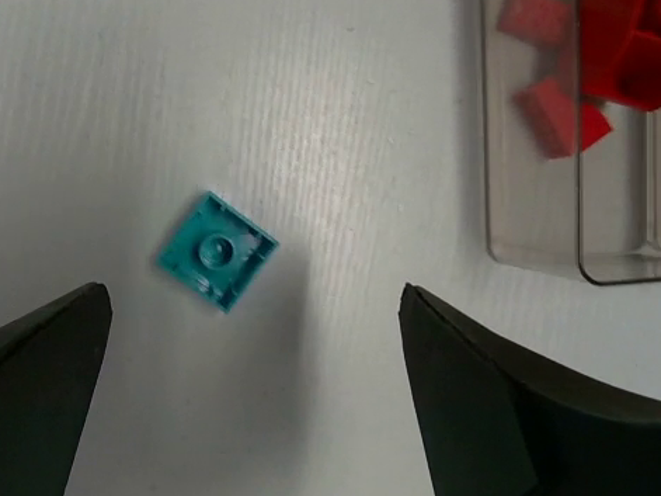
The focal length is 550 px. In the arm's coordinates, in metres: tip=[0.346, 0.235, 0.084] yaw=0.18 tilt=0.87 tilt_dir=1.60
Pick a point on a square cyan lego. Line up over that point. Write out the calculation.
Square cyan lego: pixel (218, 249)
Spot straight below the gripper: (234, 279)
Offset right in the picture ≈ -0.006 m
Offset up in the picture ≈ 0.011 m
Picture right, in the arm's axes = (cos(yaw), sin(yaw)) = (cos(0.18), sin(0.18)) = (0.984, 0.179)
Picture up, in the arm's axes = (-sin(yaw), cos(yaw)) = (-0.179, 0.984)
Move = offset right * picture right + offset up * picture up = -0.006 * (0.984, 0.179) + 0.011 * (-0.179, 0.984) = (-0.008, 0.010) m
Target = tip + move = (0.346, 0.235) + (-0.008, 0.010) = (0.338, 0.245) m
Distance to move = sqrt((-0.008)^2 + 0.010^2) = 0.013 m
Lined up to begin with (within 0.02 m)? 0.013 < 0.02, so yes
